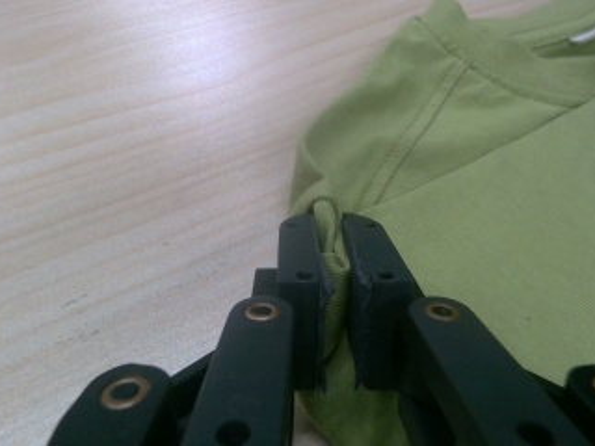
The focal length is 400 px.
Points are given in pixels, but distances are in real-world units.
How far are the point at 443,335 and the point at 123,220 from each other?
0.095 meters

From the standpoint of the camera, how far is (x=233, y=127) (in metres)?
0.143

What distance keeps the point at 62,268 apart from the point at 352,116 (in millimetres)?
103

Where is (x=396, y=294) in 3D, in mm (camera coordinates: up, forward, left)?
(-13, 76, -19)

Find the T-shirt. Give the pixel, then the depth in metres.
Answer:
[488, 186], 0.130 metres

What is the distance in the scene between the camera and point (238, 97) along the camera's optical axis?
151 mm

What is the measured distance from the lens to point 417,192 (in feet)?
0.408

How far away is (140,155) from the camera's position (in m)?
0.133

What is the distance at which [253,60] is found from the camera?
0.534 ft

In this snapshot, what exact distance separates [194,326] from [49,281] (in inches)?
1.66

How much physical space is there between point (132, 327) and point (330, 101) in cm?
10.4

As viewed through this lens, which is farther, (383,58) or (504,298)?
(383,58)

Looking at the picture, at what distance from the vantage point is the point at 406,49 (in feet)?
0.544

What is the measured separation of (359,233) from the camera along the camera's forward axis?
0.305 ft

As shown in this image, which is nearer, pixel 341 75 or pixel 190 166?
pixel 190 166

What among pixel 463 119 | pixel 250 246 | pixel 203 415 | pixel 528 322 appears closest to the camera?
pixel 203 415

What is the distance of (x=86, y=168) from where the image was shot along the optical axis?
128mm

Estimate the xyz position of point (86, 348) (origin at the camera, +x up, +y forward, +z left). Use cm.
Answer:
(-3.2, 10.0, 5.4)
